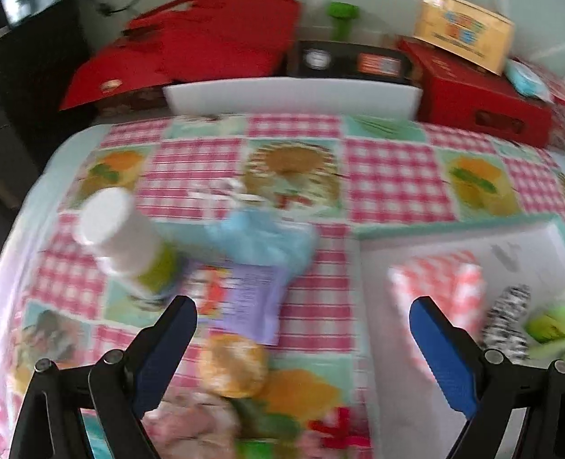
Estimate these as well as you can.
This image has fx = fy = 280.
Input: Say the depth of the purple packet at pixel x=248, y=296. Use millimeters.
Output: 207 mm from the camera.
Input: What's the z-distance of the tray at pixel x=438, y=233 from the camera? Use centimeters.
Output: I'd say 23.1 cm.
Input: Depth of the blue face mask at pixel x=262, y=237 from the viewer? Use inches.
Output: Roughly 9.5 in from the viewpoint.
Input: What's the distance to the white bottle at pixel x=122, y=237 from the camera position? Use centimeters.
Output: 16.5 cm.
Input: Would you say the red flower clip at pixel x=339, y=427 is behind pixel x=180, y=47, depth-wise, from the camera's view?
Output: nope
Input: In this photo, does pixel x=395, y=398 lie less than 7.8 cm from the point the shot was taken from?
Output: nope
